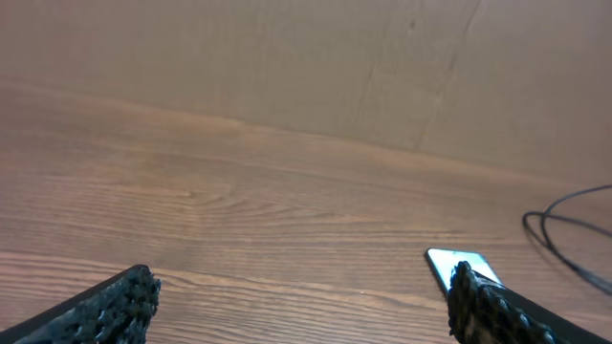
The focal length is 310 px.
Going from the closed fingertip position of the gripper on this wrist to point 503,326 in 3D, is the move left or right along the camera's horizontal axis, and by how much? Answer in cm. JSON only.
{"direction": "right", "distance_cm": 4.7}

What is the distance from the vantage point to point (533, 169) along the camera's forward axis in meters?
0.699

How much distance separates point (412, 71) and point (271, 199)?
14.63 inches

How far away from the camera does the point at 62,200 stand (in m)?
0.329

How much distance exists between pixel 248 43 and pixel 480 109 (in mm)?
469

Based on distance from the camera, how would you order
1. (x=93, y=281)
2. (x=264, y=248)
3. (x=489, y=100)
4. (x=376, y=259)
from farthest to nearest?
(x=489, y=100) > (x=376, y=259) > (x=264, y=248) > (x=93, y=281)

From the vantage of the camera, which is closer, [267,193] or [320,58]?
[267,193]

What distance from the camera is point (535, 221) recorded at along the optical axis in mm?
505

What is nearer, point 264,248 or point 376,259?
point 264,248

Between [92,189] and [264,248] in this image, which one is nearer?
[264,248]

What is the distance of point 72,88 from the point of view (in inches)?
22.20

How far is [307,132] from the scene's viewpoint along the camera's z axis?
62.4 centimetres

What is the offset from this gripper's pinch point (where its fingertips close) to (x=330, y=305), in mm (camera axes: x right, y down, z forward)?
(23, 90, 193)

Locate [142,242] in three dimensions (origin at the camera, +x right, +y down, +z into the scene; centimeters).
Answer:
(-16.2, 6.9, 30.4)

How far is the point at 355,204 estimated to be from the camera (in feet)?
1.434

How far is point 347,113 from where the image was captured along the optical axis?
2.006 ft

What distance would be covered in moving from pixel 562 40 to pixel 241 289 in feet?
2.270

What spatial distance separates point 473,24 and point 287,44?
33.0cm

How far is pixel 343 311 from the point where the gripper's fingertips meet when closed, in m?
0.214

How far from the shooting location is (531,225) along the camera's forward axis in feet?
1.621

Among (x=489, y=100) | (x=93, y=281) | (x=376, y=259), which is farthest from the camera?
(x=489, y=100)

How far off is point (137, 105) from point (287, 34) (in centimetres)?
30.1

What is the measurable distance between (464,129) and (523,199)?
0.173 meters

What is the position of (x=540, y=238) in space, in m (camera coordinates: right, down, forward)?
(0.354, 0.100, 0.466)

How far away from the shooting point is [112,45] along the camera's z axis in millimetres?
530

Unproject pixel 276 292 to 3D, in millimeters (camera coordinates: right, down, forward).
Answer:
(-28, 111, 288)

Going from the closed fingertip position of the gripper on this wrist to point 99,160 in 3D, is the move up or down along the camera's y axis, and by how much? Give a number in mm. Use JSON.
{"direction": "up", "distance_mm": 50}
